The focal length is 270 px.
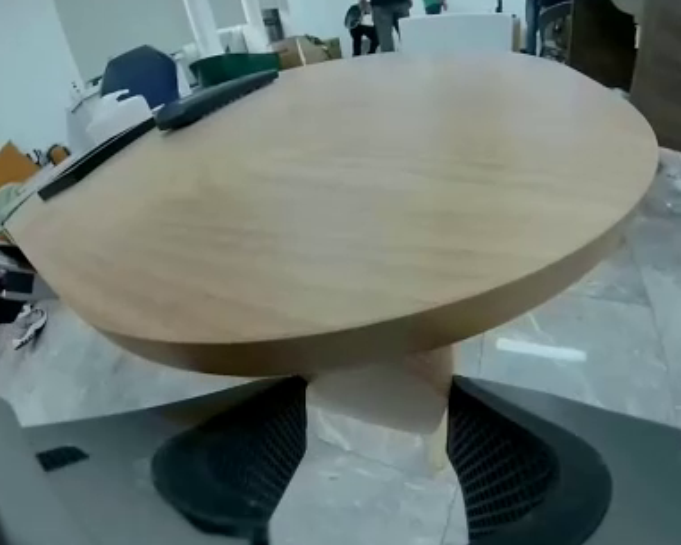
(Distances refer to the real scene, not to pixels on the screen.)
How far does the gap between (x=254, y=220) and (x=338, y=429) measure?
0.451 metres

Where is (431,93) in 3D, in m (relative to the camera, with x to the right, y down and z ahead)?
(0.044, -0.088, 0.110)

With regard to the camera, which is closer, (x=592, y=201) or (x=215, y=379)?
(x=592, y=201)

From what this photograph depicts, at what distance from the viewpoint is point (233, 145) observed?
11.3cm

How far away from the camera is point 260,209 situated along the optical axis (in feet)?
0.290

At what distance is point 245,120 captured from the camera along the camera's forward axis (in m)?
0.154

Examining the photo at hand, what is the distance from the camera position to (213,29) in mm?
2463

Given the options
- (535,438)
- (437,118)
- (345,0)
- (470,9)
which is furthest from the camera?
(345,0)

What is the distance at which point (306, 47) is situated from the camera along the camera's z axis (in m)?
3.095

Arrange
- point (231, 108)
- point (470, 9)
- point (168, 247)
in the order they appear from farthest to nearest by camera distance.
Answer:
point (470, 9) → point (231, 108) → point (168, 247)

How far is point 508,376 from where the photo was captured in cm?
40.7

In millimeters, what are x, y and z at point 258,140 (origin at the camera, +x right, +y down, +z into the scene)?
(-38, -58, 110)

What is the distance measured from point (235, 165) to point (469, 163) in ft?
0.288

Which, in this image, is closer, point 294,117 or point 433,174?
point 433,174

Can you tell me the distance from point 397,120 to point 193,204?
9.2 centimetres

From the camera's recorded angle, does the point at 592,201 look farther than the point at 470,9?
No

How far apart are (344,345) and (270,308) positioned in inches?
0.57

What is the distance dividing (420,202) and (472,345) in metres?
0.485

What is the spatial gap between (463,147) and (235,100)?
27.2 cm

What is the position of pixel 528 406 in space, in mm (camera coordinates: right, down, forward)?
(49, 38, 58)

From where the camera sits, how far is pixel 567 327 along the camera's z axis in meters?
0.420

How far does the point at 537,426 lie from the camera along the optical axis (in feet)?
0.162

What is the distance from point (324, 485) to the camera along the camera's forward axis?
1.235 feet
